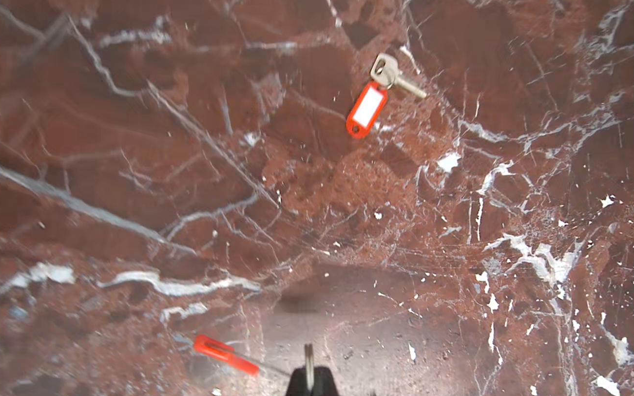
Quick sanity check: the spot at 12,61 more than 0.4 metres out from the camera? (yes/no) No.
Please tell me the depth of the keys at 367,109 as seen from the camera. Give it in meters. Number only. 0.284
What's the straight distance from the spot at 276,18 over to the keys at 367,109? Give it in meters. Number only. 0.106
